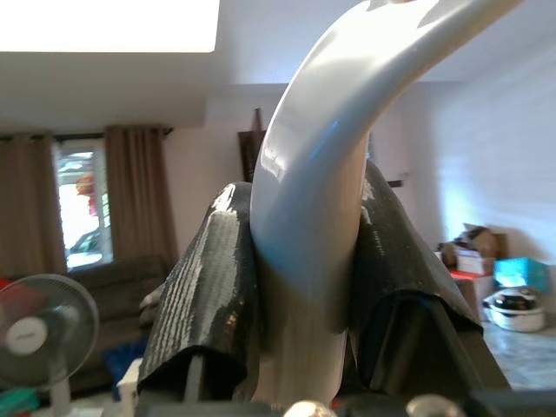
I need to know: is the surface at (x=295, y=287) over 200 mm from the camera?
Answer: no
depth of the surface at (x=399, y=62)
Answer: around 80 mm
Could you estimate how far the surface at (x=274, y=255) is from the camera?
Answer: around 65 mm
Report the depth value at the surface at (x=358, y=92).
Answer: around 81 mm
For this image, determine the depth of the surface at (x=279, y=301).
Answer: around 69 mm
